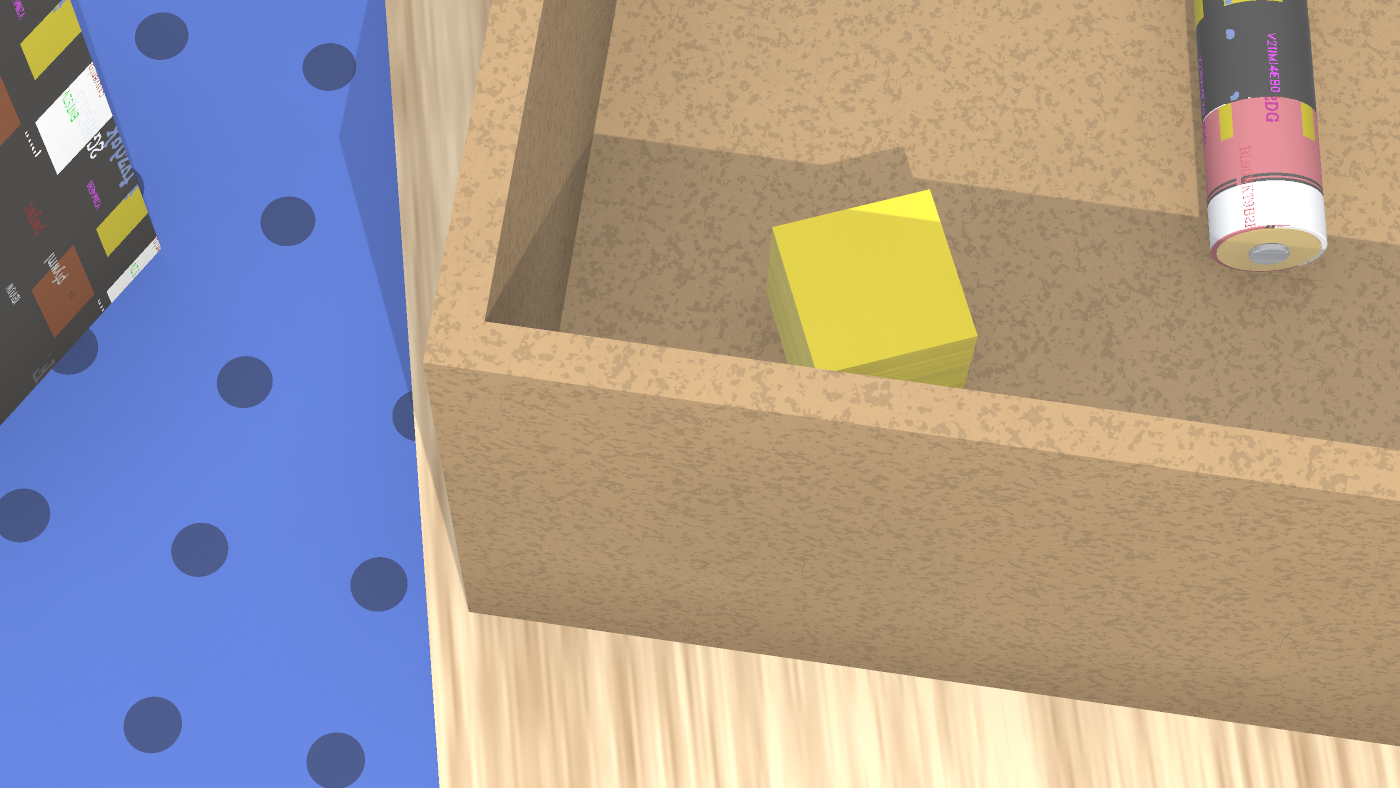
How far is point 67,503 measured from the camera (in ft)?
1.79

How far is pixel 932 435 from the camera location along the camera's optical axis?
1.398ft

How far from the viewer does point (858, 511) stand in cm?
46.0

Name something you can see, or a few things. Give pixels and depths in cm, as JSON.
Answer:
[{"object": "cube", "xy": [872, 293], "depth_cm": 52.9}]

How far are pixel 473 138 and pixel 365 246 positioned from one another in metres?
0.13

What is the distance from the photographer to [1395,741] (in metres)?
0.53

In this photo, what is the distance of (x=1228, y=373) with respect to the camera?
1.824 ft

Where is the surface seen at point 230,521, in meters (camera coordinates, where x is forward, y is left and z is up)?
(0.546, 0.084, -0.023)

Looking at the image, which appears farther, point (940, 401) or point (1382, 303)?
point (1382, 303)

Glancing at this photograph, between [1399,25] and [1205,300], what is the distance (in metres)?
0.07

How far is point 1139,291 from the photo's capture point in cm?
56.2

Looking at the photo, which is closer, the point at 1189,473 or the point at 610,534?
the point at 1189,473

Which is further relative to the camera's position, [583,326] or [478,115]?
[583,326]

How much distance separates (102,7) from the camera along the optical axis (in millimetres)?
583

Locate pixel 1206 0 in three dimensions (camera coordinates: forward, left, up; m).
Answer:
(0.566, -0.094, 0.073)

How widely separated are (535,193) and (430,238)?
3.62 inches

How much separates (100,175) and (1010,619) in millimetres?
173

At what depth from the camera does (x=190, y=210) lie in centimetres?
56.8
